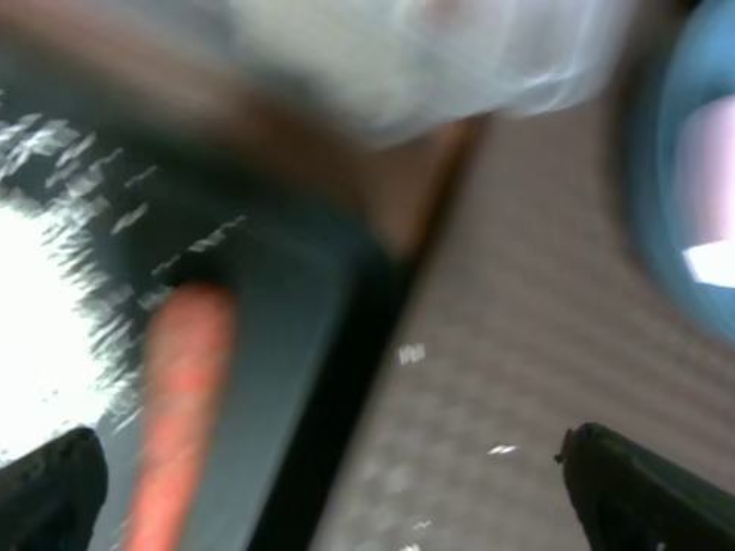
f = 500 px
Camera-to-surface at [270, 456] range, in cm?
20.4
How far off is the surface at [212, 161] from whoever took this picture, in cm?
19.6
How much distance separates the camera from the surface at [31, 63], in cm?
16.9
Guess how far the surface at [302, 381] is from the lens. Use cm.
20.9
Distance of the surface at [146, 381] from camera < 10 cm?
No.
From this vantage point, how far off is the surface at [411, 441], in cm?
22.8
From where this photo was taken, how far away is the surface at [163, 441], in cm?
16.6
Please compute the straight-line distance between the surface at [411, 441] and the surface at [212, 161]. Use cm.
15.0
